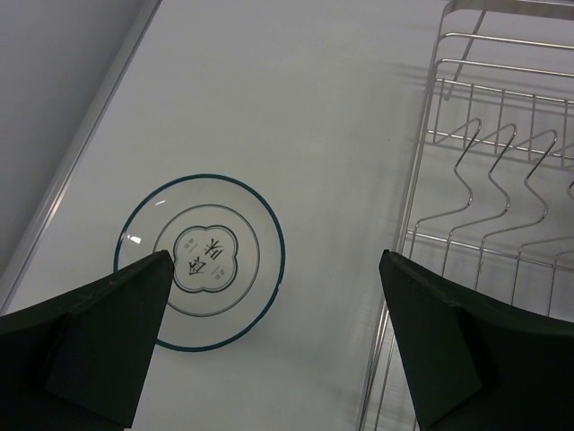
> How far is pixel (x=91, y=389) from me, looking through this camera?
Its depth is about 8.8 cm.
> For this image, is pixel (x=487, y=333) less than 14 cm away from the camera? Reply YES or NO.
YES
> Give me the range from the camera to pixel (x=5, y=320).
Roughly 7.7 cm from the viewpoint.
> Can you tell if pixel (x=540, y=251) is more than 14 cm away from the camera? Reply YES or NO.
YES
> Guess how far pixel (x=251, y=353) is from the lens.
Maybe 33.7 cm.
